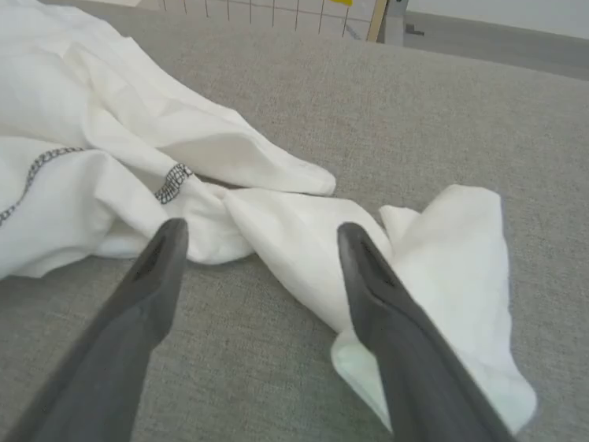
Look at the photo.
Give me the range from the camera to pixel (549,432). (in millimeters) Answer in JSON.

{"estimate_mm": 148}

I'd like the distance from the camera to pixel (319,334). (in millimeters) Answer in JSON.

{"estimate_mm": 158}

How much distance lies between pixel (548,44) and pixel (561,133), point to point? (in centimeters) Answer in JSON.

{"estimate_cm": 87.0}

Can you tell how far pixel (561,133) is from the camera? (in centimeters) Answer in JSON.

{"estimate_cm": 24.9}

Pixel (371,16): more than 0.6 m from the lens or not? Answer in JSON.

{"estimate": true}

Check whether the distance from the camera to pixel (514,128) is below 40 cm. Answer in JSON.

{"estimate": true}

